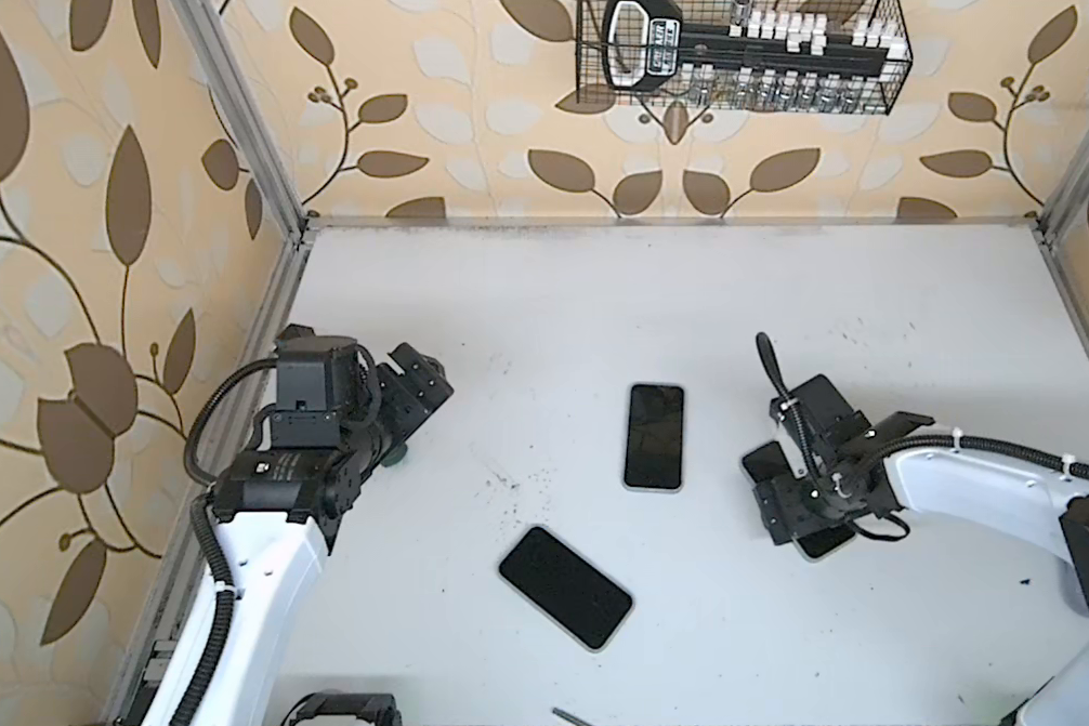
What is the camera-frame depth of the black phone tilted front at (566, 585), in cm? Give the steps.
True span: about 14.3 cm
Edges: (515, 544), (617, 626)
Span in pixels = sqrt((617 - 515)^2 + (626 - 544)^2) = 131 px
Focal length: about 800 px
Distance from the camera = focal length * true span / span in pixels = 800 * 14.3 / 131 = 87.3 cm
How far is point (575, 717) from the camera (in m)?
0.791
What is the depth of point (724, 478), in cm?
94.7
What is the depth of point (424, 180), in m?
1.203
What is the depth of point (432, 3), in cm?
98.4
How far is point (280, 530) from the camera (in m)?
0.515
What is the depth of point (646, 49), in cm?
85.6
